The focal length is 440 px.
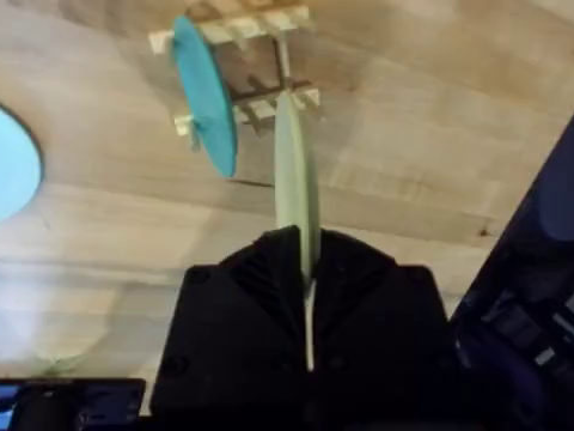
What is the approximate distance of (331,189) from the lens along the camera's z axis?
454mm

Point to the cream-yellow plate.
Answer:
[297, 178]

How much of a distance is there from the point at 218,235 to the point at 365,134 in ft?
0.589

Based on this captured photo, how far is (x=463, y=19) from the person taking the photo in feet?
1.292

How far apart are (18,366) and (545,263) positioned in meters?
2.156

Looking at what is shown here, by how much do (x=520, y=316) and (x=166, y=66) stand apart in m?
1.574

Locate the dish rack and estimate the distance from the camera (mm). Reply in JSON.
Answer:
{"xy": [237, 71], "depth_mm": 372}

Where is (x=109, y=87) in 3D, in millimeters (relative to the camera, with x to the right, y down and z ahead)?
(-141, -102, 353)

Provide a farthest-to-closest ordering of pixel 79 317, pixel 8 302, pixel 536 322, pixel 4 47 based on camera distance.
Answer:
1. pixel 536 322
2. pixel 79 317
3. pixel 8 302
4. pixel 4 47

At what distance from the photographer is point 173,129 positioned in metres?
0.383

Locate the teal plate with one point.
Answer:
(203, 95)

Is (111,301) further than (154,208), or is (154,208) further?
(111,301)

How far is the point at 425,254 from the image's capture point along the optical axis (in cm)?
53.9

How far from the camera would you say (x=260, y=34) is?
0.344 metres

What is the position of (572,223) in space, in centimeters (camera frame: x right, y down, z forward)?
(76.3, 2.1, 114.0)

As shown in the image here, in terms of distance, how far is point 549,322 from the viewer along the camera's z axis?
4.879 feet

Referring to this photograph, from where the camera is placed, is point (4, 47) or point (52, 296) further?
point (52, 296)

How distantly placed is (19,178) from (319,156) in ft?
0.856

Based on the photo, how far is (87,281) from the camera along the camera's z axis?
1.447 feet

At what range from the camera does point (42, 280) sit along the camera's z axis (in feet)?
1.405
